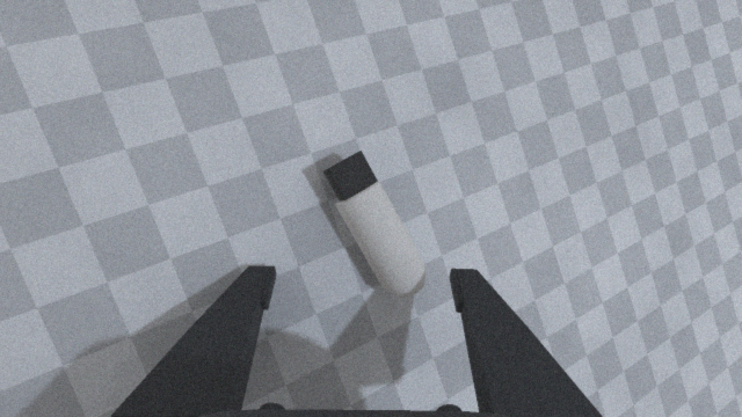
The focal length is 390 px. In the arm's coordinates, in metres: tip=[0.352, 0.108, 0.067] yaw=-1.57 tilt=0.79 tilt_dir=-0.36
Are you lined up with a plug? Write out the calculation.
Plug: pixel (376, 226)
Going straight down, the gripper lands at: (350, 266)
Gap right in the image ≈ 0.004 m
Gap up in the image ≈ 0.015 m
Image right, in the arm's axes = (cos(yaw), sin(yaw)) = (cos(-1.57), sin(-1.57)) = (0.001, -1.000)
Image up, in the arm's axes = (-sin(yaw), cos(yaw)) = (1.000, 0.001)
Move = gap right * image right + gap up * image up = 0.004 * (0.001, -1.000) + 0.015 * (1.000, 0.001) = (0.015, -0.004) m
New position = tip + move = (0.352, 0.108) + (0.015, -0.004) = (0.367, 0.104) m
Length of the move = sqrt(0.015^2 + (-0.004)^2) = 0.016 m
Lined up (within 0.02 m)? 0.016 < 0.02, so yes
